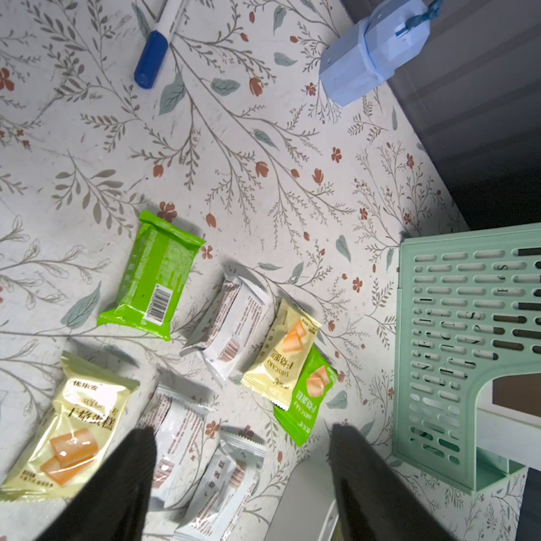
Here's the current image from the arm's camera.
Sweeping your eyes across this photo in one direction, from which side, left or right, should you start so that the green packet at 165,246 is seen before the pale yellow packet at 60,459? right
Taking image rows numbered from the top, is the row of the green packet at 165,246 minus the row of the pale yellow packet at 60,459 positive or negative? negative
In top-left-origin pixel coordinates, is the y of the pale yellow packet at 60,459 minus the y of the green packet at 165,246 positive or negative? positive
If motion from the pale yellow packet at 60,459's position to the green packet at 165,246's position continued one more equal step, would it end up to the right or left of the green packet at 165,246? right
